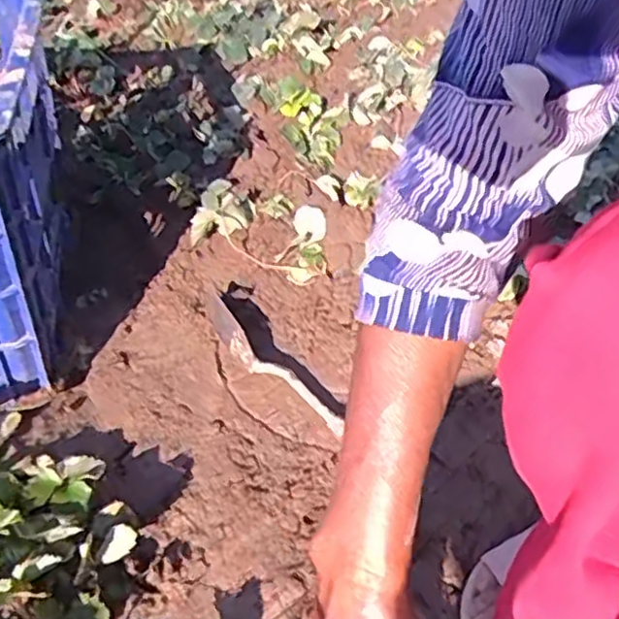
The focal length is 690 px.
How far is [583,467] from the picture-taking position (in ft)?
0.611

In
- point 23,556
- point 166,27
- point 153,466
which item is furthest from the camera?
point 166,27

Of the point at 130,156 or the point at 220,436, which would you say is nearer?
the point at 220,436

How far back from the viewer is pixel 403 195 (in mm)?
362

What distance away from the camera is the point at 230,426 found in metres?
0.624

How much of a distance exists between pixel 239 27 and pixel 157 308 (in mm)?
571

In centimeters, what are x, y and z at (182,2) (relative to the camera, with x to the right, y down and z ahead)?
(-21.3, -51.7, 115.0)

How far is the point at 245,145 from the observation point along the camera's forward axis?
884 millimetres

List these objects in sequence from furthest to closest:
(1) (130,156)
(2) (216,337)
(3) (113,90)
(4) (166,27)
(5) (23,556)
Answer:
(4) (166,27) > (3) (113,90) > (1) (130,156) > (2) (216,337) > (5) (23,556)

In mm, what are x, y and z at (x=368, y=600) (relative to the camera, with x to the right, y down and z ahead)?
(30, 149, 355)

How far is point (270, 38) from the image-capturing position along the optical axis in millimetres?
1064

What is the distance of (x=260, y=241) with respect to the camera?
0.753m

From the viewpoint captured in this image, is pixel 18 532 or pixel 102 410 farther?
pixel 102 410

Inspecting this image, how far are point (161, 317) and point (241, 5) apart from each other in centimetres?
67.5

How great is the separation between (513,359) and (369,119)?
743mm

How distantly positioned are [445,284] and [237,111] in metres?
0.638

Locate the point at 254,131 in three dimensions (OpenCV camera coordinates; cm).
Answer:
(-7.2, -23.5, 90.7)

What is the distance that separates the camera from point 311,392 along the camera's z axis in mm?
629

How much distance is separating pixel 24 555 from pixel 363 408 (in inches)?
11.19

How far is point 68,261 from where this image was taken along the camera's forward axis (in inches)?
29.62

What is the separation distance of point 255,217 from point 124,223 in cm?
15.3

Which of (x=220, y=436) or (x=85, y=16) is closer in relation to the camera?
(x=220, y=436)

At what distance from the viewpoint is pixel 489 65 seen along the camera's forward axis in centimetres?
29.0
